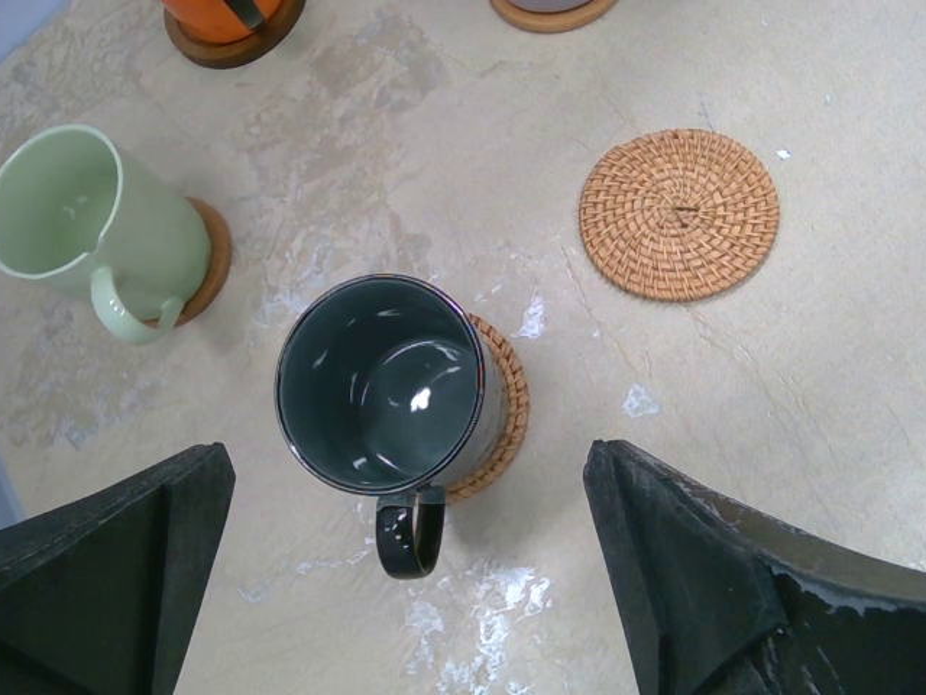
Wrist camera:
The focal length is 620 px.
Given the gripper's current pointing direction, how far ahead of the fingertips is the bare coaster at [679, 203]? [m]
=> The bare coaster at [679, 203]: 0.196 m.
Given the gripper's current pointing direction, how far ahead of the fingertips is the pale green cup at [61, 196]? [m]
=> The pale green cup at [61, 196]: 0.224 m.
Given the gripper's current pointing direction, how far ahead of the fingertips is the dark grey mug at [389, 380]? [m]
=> The dark grey mug at [389, 380]: 0.133 m.
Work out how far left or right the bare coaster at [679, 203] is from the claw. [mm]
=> About 132 mm right, I think.
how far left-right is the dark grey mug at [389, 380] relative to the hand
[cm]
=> 2.1 cm left.
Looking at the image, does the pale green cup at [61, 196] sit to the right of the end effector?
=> no
